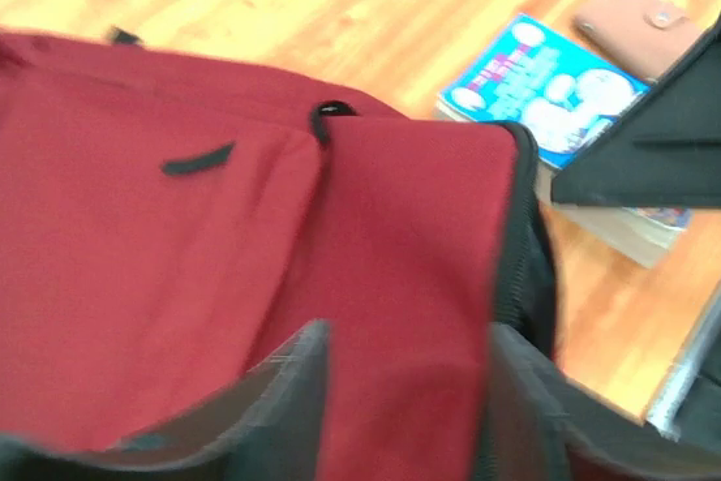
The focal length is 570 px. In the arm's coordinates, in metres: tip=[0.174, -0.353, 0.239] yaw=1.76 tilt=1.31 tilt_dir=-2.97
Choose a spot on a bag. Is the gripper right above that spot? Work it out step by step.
Bag: at (140, 205)
Going straight down, the gripper lands at: (396, 426)
Gap right in the picture: about -0.157 m
Gap up in the picture: about 0.128 m
Picture right, in the arm's axes = (cos(yaw), sin(yaw)) = (cos(1.76), sin(1.76)) = (-0.188, 0.982)
Picture up, in the arm's axes = (-sin(yaw), cos(yaw)) = (-0.982, -0.188)
Move = gap right * picture right + gap up * picture up = -0.157 * (-0.188, 0.982) + 0.128 * (-0.982, -0.188) = (-0.096, -0.178) m
Target = tip + move = (0.174, -0.353) + (-0.096, -0.178) = (0.078, -0.531) m
Distance to move = sqrt((-0.096)^2 + (-0.178)^2) = 0.202 m
Lined up (within 0.02 m)? 0.202 >= 0.02, so no
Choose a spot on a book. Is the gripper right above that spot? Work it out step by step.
Book: at (539, 81)
Going straight down, the gripper lands at: (396, 426)
Gap right in the picture: about 0.107 m
Gap up in the picture: about 0.269 m
Picture right, in the arm's axes = (cos(yaw), sin(yaw)) = (cos(1.76), sin(1.76)) = (-0.188, 0.982)
Picture up, in the arm's axes = (-sin(yaw), cos(yaw)) = (-0.982, -0.188)
Move = gap right * picture right + gap up * picture up = 0.107 * (-0.188, 0.982) + 0.269 * (-0.982, -0.188) = (-0.284, 0.055) m
Target = tip + move = (0.174, -0.353) + (-0.284, 0.055) = (-0.110, -0.298) m
Distance to move = sqrt((-0.284)^2 + 0.055^2) = 0.289 m
Lined up (within 0.02 m)? 0.289 >= 0.02, so no
